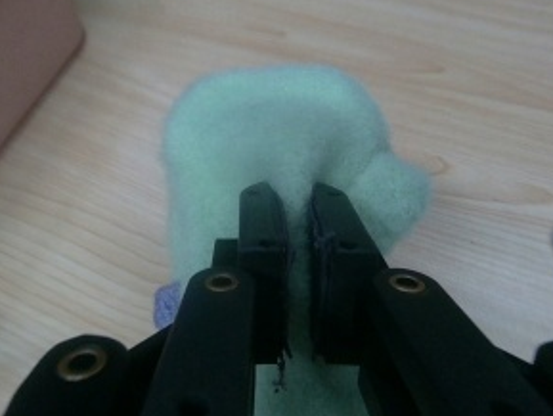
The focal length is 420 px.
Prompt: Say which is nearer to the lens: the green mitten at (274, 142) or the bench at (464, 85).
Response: That would be the green mitten.

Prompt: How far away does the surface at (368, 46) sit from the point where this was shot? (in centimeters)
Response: The depth is 26 centimeters.

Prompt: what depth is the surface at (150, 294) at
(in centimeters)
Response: Maybe 20 centimeters.

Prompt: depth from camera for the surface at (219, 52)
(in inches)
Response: Estimated at 10 inches.

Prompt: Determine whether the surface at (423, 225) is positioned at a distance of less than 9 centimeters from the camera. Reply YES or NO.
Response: NO.

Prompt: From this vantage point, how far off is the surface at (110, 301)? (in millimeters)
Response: Depth: 200 millimeters.

